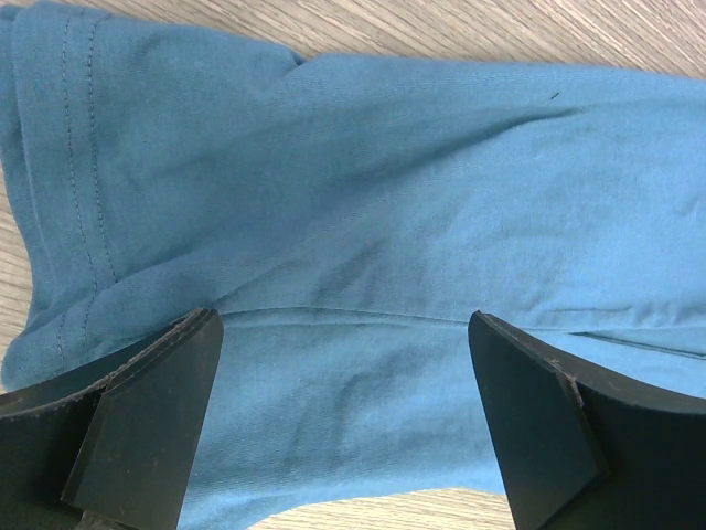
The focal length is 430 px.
<question>How far is point (535, 327) from where the picture was taken? Tell me briefly.</question>
<answer>Somewhere near 21.3 cm.</answer>
<question>Figure out whether point (387, 513) or point (353, 62) is nearer the camera. Tell me briefly.</question>
<answer>Point (353, 62) is nearer.</answer>
<question>I need the depth offset of point (649, 54) relative to point (235, 186), please. Tell me briefly.</question>
<answer>by 4.7 cm</answer>
<question>So how far away from us is point (496, 415) in this picture? Tell me briefly.</question>
<answer>Point (496, 415) sits about 12.2 cm away.</answer>
